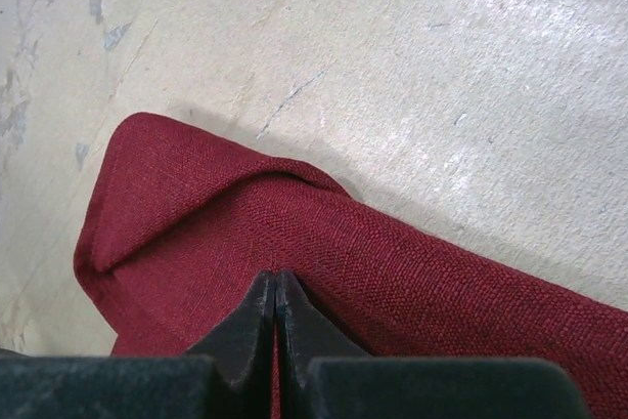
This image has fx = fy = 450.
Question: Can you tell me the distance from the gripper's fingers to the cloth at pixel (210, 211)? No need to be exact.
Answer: ~4 centimetres

